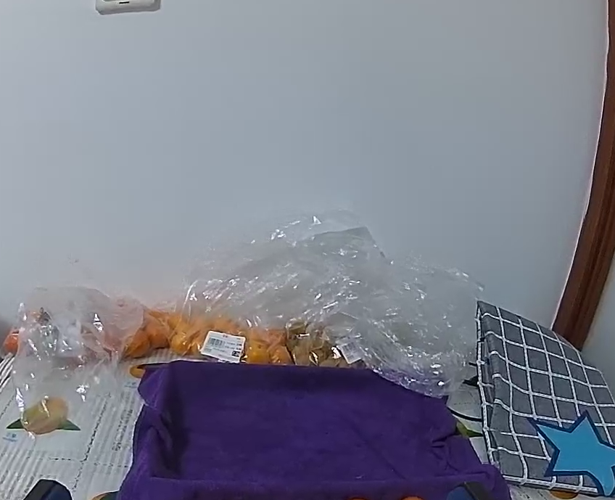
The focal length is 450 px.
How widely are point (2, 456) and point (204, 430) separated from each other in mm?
227

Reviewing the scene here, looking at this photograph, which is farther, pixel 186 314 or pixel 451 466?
pixel 186 314

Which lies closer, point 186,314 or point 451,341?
point 451,341

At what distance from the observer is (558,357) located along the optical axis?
2.000 feet

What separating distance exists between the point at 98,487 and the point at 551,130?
830 millimetres

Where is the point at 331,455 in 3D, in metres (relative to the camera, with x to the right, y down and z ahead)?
(0.028, 0.212, 0.429)

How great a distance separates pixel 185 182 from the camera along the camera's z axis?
2.063 ft

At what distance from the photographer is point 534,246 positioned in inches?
29.22

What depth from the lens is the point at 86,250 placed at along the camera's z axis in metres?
0.633

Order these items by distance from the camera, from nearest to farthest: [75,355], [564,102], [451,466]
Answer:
[451,466] → [75,355] → [564,102]

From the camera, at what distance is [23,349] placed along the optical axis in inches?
17.52

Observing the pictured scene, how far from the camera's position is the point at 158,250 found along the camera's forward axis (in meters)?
0.652

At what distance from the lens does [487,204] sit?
2.315 ft

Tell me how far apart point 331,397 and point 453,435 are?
0.162m

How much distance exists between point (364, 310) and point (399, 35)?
413 mm

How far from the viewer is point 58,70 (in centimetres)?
54.3

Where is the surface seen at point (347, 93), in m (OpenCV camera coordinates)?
(0.061, -0.231, 0.623)

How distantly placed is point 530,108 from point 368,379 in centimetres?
52.3

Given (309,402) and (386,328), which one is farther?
(386,328)

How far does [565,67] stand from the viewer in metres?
0.643

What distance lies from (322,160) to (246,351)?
0.297 metres

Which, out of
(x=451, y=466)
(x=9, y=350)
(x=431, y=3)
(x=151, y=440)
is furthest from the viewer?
(x=431, y=3)

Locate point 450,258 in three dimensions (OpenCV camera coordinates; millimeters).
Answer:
(240, 7, 728)
